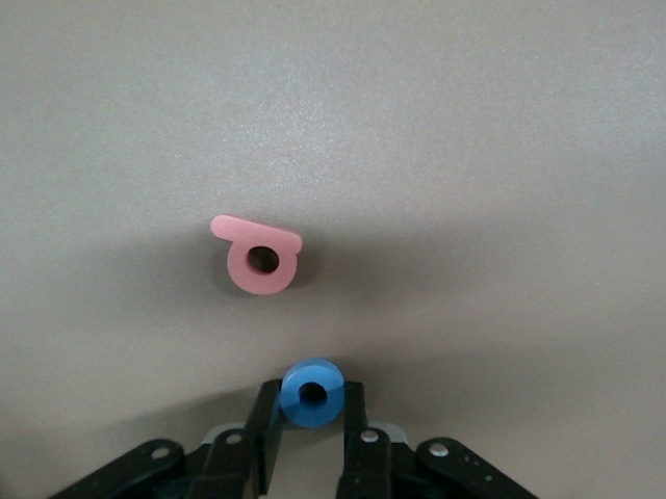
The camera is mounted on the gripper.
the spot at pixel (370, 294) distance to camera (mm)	155
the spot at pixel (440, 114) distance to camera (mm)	149
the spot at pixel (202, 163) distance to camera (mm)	144
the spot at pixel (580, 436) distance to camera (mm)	170
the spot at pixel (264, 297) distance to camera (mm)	152
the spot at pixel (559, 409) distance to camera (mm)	168
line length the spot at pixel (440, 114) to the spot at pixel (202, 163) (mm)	89
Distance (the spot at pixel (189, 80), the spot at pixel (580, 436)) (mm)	210
